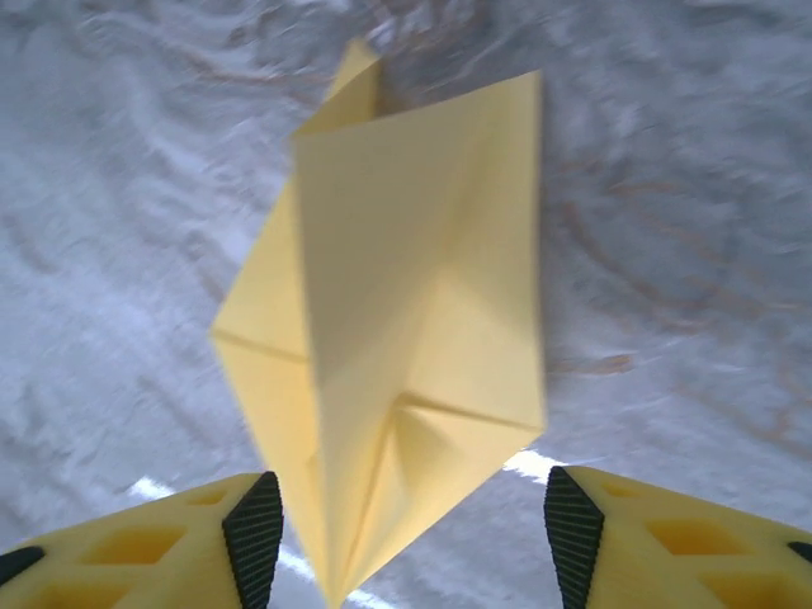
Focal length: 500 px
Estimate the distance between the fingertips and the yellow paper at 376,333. approximately 5.6 cm
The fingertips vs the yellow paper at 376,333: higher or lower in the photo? lower
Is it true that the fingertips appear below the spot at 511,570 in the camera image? no
